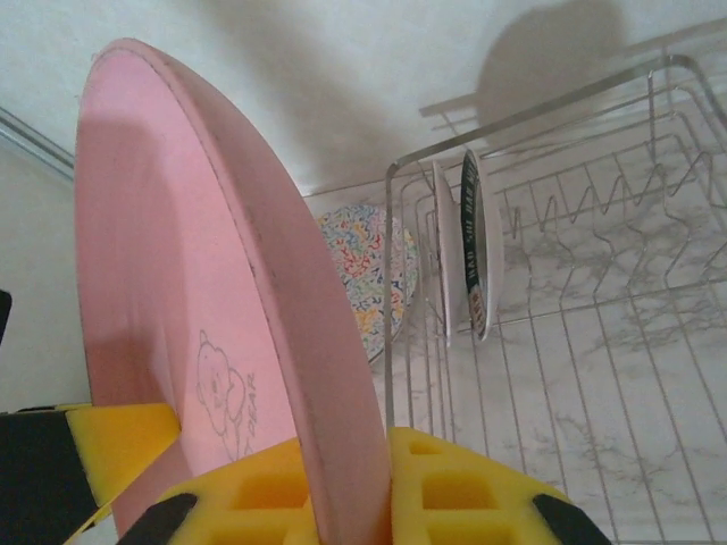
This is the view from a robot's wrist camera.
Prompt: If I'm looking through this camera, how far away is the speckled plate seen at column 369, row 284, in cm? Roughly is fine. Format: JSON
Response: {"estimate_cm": 58}

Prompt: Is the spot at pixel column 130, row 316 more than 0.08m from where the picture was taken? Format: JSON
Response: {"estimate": true}

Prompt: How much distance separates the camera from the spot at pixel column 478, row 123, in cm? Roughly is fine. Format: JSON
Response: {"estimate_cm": 55}

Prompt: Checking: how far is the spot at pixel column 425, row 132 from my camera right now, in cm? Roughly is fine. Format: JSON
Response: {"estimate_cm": 57}

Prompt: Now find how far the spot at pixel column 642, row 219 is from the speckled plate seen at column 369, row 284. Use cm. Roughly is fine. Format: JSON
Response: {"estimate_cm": 31}

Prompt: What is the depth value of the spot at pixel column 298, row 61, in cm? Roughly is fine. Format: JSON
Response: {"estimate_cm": 51}

